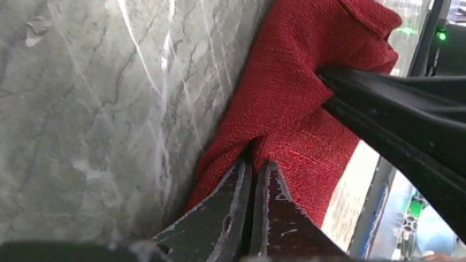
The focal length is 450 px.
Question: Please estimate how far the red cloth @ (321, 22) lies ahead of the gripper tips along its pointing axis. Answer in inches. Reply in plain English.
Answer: I'd say 1.6 inches.

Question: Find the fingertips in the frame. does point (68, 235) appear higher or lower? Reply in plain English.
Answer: In the frame, point (68, 235) appears lower than the fingertips.

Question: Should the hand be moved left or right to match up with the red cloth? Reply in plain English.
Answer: Right, that's it.

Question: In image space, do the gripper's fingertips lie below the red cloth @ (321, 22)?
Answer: Yes.

